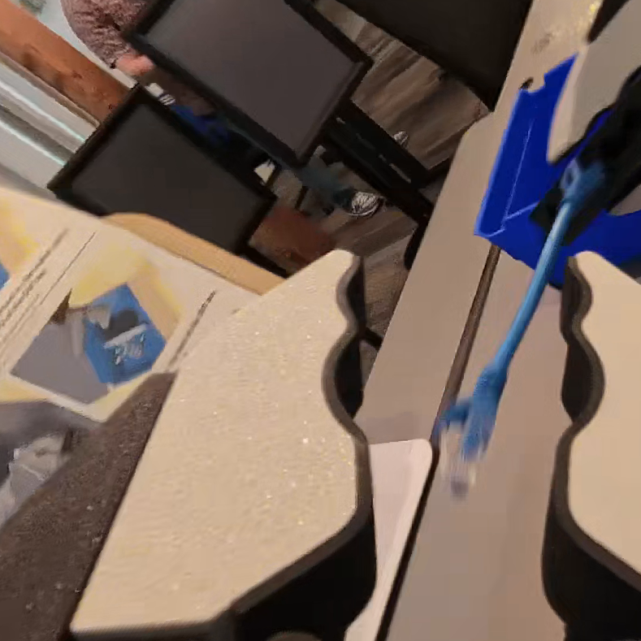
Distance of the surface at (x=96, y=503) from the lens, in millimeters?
82mm.
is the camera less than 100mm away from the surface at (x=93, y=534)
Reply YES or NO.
YES.
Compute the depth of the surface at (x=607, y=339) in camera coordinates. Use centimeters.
9.4cm.
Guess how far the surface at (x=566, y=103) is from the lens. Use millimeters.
263mm.
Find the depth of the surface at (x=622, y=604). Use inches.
2.5in.
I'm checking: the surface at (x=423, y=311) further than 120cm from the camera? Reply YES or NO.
NO.
